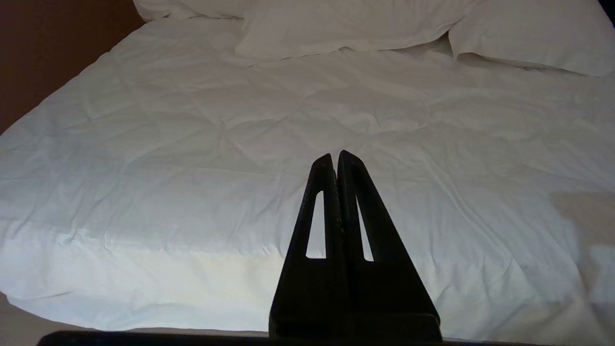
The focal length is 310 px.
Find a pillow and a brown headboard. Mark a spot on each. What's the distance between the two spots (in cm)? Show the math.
Pillow: pixel (293, 28), depth ~ 90.4 cm
Brown headboard: pixel (58, 32), depth ~ 163.1 cm
Difference in the image plane ~ 131.2 cm
Depth difference = 163.1 - 90.4 = 72.7 cm
Total distance = sqrt(difference in the image plane**2 + depth difference**2) = sqrt(131.2**2 + 72.7**2) = 150.0 cm
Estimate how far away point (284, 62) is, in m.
0.897
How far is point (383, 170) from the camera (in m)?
0.563
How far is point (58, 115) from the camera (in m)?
0.713
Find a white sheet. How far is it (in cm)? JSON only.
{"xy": [156, 159], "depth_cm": 60.2}
